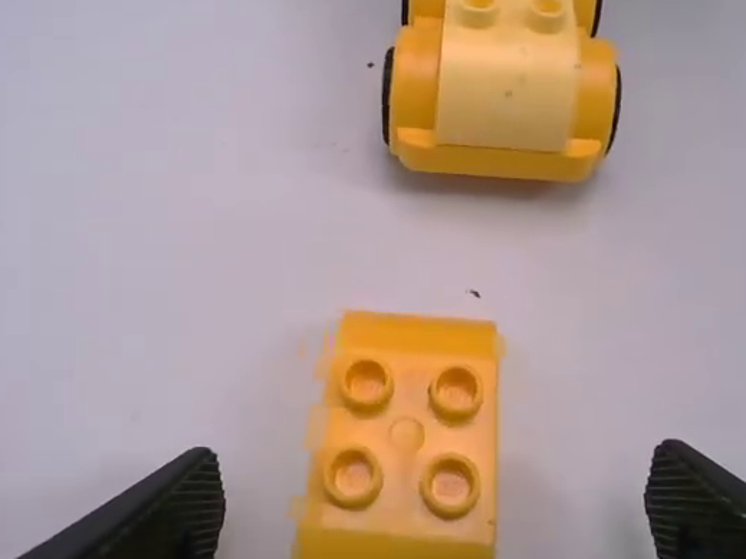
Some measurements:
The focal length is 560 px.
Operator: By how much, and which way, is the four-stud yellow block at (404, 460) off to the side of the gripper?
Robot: 0.005 m left
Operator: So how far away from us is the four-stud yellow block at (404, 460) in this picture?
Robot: 0.090 m
